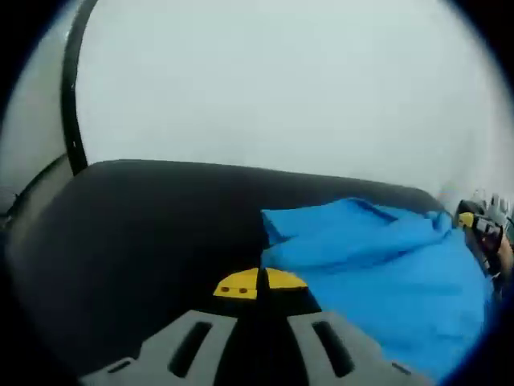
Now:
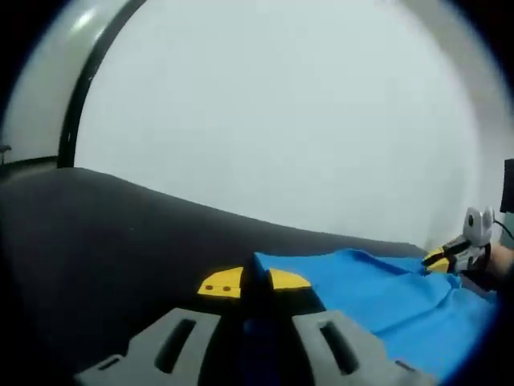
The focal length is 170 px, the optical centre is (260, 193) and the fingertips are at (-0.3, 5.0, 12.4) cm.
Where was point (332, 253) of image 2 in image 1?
[334, 202]
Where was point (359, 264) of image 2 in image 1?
[360, 213]
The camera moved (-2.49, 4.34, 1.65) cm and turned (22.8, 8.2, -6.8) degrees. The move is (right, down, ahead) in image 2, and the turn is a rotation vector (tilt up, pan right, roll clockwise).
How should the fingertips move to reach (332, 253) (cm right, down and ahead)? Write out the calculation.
Match in image 1: (334, 202)
Lens distortion: too large to triangulate
Estimated depth ≈ 19.6 cm
Right of the camera ≈ 9.3 cm
Down from the camera ≈ 7.8 cm
Offset = (right, down, depth) - fingertips = (9.3, 7.8, 19.6) - (-0.3, 5.0, 12.4) = (9.6, 2.8, 7.2) cm
Between the fingers? no
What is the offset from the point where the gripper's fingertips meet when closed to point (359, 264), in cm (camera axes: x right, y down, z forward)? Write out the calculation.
Match in image 1: (360, 213)
Lens distortion: too large to triangulate
Estimated depth ≈ 17.9 cm
Right of the camera ≈ 12.7 cm
Down from the camera ≈ 9.2 cm
Offset = (right, down, depth) - fingertips = (12.7, 9.2, 17.9) - (-0.3, 5.0, 12.4) = (13.0, 4.2, 5.5) cm
Between the fingers? no
